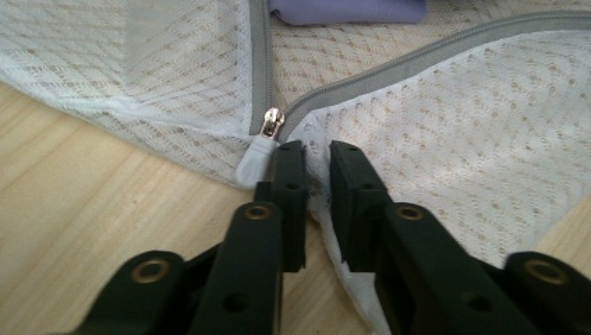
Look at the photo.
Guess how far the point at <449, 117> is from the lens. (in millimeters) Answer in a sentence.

The depth of the point at <449, 117> is 121 millimeters.

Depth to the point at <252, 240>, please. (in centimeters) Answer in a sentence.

Relative to the camera, the point at <252, 240> sits at a depth of 6 centimeters.

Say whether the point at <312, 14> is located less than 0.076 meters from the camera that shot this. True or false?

false

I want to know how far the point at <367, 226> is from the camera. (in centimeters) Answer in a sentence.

The camera is separated from the point at <367, 226> by 8 centimeters.

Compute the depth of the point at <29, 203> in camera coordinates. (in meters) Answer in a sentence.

Seen from the camera, the point at <29, 203> lies at a depth of 0.12 meters.

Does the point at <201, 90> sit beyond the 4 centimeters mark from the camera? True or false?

true

